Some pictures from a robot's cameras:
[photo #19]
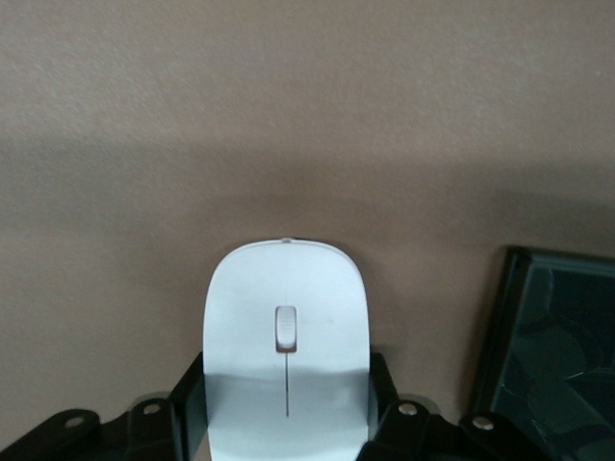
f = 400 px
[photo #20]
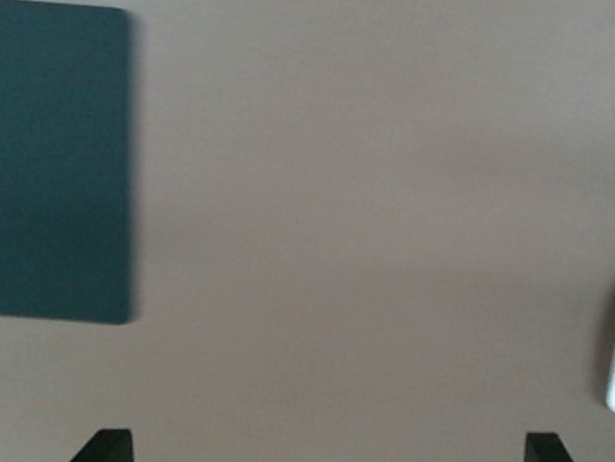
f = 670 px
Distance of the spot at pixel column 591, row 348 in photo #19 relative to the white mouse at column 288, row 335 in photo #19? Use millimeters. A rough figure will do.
108 mm

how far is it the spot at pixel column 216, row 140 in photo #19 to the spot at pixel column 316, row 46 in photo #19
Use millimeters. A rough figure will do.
45 mm

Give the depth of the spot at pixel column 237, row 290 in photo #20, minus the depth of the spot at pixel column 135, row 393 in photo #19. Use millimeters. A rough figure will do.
302 mm

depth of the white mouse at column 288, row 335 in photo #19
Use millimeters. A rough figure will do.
135 mm

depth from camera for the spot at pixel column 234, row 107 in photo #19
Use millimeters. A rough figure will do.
133 mm

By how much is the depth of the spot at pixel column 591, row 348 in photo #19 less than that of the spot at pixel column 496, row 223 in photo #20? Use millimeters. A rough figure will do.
299 mm

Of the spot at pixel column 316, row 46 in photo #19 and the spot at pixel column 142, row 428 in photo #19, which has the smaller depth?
The spot at pixel column 142, row 428 in photo #19

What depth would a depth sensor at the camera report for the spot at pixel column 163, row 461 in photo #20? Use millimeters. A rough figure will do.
492 mm

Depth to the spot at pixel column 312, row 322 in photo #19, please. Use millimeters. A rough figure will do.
135 mm

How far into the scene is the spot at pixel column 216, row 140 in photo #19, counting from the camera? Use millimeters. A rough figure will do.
135 mm

